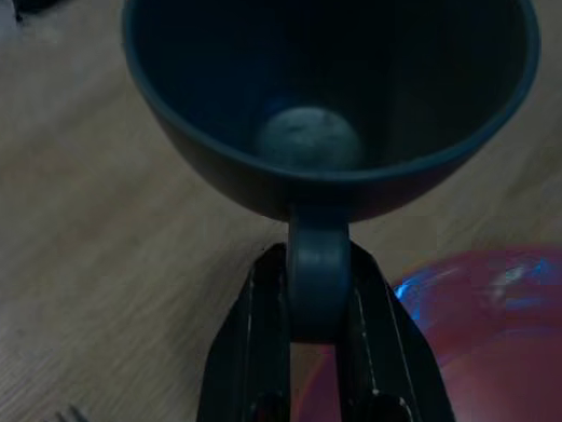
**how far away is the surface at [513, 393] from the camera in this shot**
around 17.9 centimetres

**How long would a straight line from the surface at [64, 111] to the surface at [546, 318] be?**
around 28.7 centimetres

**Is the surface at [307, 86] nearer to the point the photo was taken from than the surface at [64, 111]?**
yes

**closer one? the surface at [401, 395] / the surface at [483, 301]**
the surface at [401, 395]

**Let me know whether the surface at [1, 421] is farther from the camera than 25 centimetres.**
no

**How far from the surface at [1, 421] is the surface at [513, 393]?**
around 20.8 centimetres

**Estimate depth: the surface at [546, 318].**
around 19.0 centimetres

